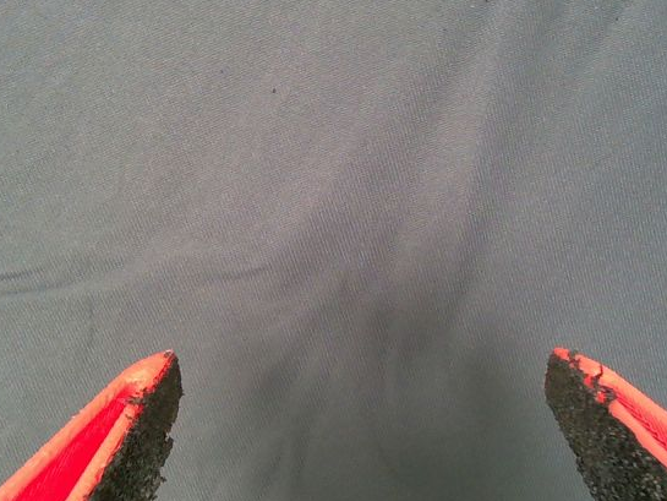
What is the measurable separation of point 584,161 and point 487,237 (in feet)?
0.14

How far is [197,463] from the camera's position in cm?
16.8

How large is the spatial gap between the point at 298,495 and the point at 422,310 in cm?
8.3

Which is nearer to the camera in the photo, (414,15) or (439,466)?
(414,15)

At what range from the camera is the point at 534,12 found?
0.15 m

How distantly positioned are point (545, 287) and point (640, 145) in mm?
58

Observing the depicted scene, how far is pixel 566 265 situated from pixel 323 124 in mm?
97

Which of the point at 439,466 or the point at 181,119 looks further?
the point at 439,466

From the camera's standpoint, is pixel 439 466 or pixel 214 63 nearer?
pixel 214 63

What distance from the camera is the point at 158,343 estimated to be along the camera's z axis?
161 mm

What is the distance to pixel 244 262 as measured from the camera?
159mm

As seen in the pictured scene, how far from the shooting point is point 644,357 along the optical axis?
0.17m

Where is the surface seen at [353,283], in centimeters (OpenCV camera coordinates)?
(0.7, 1.1, 16.3)

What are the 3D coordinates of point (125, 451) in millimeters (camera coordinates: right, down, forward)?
(-31, 30, 69)

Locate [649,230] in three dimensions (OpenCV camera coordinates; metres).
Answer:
(0.111, -0.007, 0.167)

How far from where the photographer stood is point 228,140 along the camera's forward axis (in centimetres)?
15.4

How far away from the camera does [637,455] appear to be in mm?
70

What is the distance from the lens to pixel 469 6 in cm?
15.4

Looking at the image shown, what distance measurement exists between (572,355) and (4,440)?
18.4 centimetres

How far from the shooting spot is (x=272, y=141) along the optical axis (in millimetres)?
155

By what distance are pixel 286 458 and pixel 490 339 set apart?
0.09m
